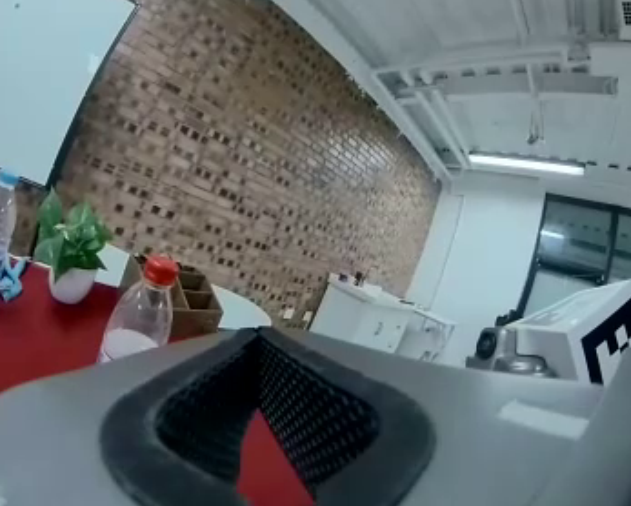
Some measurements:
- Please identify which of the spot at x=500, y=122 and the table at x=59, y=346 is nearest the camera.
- Of the two, the spot at x=500, y=122 and the table at x=59, y=346, the one nearest the camera is the table at x=59, y=346.
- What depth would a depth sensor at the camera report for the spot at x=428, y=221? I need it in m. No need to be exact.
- Looking through the camera, the spot at x=428, y=221 is about 3.9 m away.
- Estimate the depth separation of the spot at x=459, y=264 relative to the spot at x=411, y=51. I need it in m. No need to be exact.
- The depth of the spot at x=459, y=264 exceeds that of the spot at x=411, y=51 by 1.6 m.
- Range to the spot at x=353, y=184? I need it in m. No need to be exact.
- Seen from the camera, the spot at x=353, y=184 lies at a depth of 2.5 m.
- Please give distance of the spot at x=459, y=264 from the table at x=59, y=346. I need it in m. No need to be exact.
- Going straight from the spot at x=459, y=264 to the table at x=59, y=346 covers 4.1 m.
